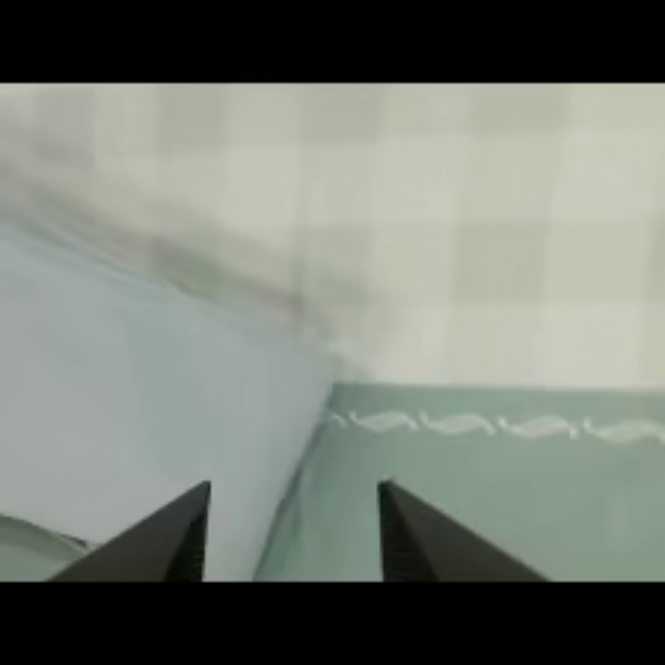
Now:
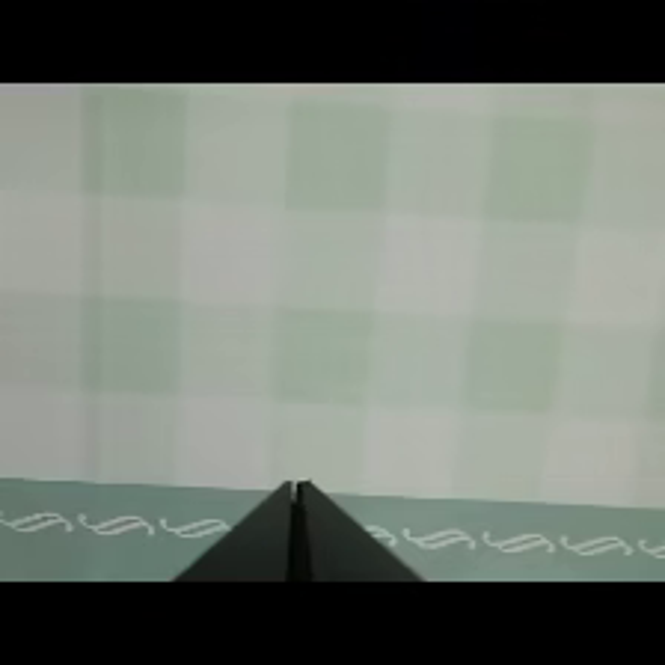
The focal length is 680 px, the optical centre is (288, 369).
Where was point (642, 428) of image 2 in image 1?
out of view
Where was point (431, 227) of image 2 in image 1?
out of view
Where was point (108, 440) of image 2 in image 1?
[322, 345]
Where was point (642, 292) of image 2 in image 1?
out of view
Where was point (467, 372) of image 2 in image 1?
out of view
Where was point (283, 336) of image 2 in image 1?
[479, 247]
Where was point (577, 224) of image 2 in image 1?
out of view
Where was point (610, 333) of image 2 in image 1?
out of view
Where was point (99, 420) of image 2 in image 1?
[315, 326]
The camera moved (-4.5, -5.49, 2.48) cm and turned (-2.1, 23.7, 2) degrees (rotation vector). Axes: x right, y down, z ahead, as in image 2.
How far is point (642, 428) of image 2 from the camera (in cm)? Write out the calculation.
Match in image 1: out of view, so can't triangulate
Depth by eye ~ 30.9 cm
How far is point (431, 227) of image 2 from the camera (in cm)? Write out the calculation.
Match in image 1: out of view, so can't triangulate
Depth by eye ~ 28.8 cm
